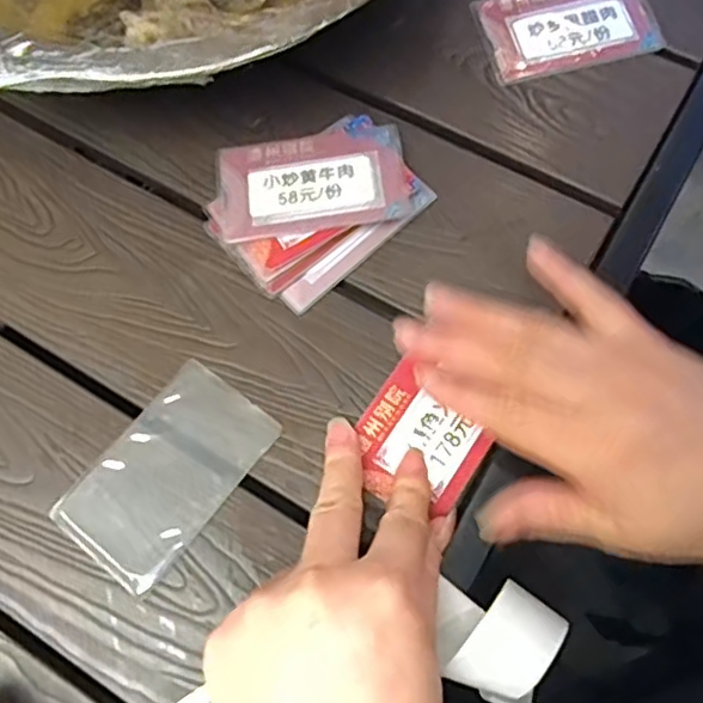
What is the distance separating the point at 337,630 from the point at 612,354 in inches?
5.72

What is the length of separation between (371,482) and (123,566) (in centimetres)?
11.1

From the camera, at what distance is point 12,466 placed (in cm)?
32.8

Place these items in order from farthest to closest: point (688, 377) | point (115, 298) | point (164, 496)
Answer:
point (115, 298)
point (164, 496)
point (688, 377)

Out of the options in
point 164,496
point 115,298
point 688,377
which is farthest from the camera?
point 115,298

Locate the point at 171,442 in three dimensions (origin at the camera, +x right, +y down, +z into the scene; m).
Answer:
(-0.081, 0.041, 0.325)

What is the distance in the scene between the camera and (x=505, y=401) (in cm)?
28.4

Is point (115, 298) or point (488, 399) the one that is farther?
point (115, 298)

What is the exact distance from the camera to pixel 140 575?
0.306 metres

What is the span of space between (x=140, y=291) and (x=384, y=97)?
162mm

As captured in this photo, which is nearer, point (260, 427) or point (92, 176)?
point (260, 427)

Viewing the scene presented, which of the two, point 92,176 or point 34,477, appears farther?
point 92,176

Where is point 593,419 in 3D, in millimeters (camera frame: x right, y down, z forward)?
(90, 25, 265)

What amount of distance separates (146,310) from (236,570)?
0.430 feet

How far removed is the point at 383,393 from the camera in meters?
0.323

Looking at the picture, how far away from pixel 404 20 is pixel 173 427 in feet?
0.829

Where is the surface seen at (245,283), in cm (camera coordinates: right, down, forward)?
(-5.1, -3.3, 34.7)

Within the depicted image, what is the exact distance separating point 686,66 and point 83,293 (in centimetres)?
33.2

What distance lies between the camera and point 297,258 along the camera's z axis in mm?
342

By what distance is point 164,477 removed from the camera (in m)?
0.320

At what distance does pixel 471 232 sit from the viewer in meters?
0.348

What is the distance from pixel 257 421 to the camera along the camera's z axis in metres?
0.325

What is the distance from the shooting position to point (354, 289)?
1.127ft
